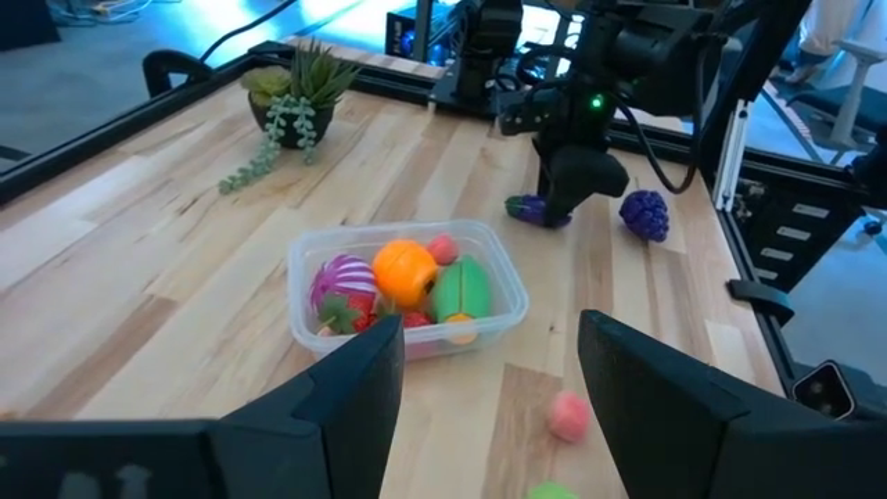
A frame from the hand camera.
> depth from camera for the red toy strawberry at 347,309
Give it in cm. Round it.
Roughly 31 centimeters.
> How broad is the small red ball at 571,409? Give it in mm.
It measures about 28 millimeters.
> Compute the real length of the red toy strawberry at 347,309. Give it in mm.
I'd say 37 millimeters.
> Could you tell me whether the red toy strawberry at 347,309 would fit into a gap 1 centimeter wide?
no
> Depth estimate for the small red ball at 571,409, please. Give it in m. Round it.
The depth is 0.31 meters.
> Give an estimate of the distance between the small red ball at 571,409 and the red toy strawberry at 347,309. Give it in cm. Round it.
I get 17 centimeters.
